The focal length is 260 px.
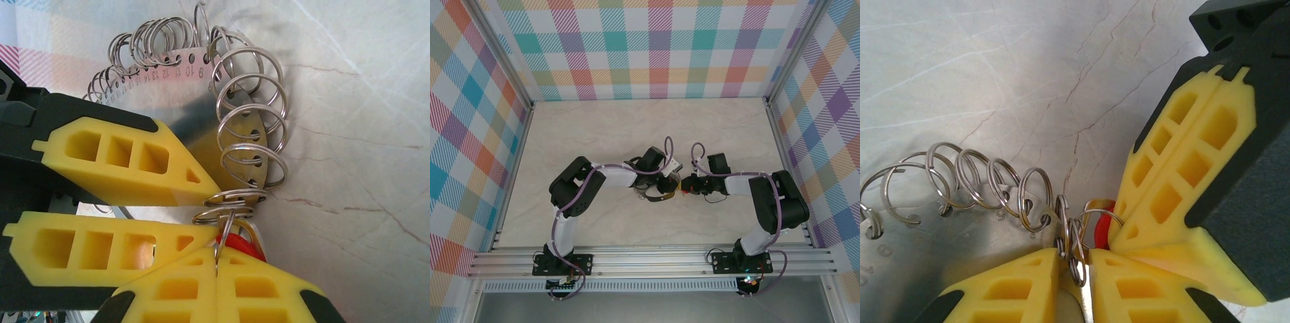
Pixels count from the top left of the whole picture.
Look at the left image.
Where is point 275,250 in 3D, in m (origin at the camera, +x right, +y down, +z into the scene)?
(0.023, 0.032, 0.095)

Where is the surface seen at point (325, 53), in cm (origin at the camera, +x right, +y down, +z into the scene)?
(3.3, -3.1, 7.6)

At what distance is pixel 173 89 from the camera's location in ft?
0.412

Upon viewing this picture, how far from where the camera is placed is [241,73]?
100 mm

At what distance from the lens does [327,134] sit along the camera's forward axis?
7.7 cm

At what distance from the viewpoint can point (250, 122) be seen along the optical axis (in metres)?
0.093

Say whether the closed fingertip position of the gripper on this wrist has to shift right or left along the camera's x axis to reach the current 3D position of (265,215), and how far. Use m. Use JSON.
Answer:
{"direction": "right", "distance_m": 0.018}

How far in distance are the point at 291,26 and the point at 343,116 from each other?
3.4 cm

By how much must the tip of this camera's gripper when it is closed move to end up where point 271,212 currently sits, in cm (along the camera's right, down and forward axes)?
(2.0, -1.7, 0.1)

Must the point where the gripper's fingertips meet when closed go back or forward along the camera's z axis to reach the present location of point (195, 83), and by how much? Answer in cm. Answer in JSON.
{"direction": "forward", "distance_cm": 2.1}

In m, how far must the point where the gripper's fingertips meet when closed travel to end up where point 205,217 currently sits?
0.017

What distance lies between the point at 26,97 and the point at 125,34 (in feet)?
0.249

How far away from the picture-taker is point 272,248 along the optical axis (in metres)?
0.095

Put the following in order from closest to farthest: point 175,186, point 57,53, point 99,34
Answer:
1. point 175,186
2. point 99,34
3. point 57,53

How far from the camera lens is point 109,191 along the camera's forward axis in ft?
0.336

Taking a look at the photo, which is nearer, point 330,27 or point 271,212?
point 330,27

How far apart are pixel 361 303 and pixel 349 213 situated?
2.5cm

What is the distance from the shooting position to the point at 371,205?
0.070 metres

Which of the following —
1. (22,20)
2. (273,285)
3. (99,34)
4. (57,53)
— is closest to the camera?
(273,285)

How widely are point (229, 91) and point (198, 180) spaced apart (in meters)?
0.035

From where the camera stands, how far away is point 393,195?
6.6 cm

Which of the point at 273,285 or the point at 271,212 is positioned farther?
the point at 271,212

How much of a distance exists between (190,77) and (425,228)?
96 millimetres

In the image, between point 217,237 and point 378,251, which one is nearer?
point 378,251

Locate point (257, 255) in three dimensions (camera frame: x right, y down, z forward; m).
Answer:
(0.016, 0.032, 0.091)

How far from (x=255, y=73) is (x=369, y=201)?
0.170ft

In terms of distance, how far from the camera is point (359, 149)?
0.071 meters
